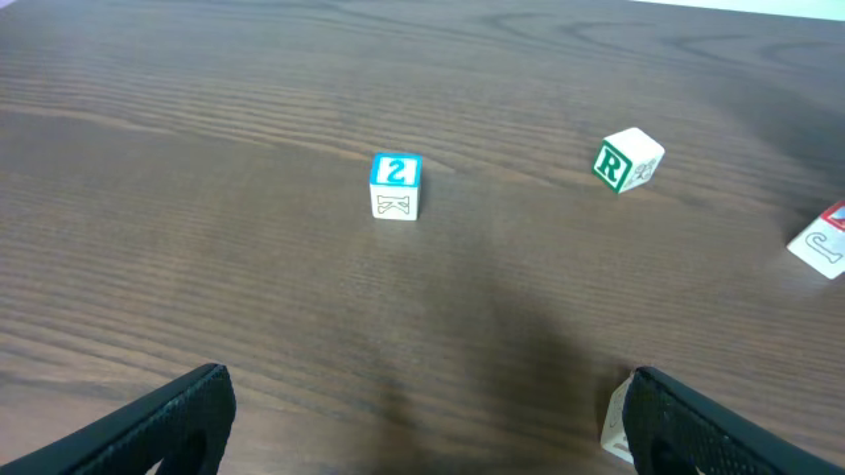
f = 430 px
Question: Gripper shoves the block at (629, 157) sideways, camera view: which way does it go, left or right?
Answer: Right.

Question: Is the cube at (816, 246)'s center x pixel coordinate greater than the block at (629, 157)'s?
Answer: Yes.

